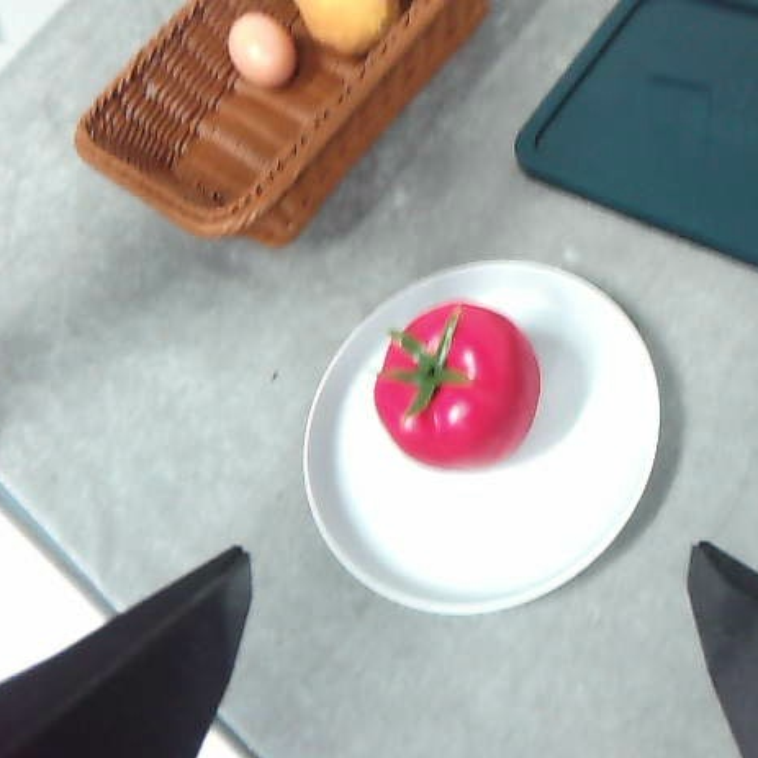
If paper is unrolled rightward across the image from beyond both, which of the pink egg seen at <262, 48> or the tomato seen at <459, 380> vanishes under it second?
the tomato
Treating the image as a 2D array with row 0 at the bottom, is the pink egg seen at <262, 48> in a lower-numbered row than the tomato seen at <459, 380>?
no
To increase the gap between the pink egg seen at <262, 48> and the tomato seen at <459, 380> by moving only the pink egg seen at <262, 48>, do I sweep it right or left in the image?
left
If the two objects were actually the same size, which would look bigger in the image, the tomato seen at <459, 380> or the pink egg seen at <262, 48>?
the tomato
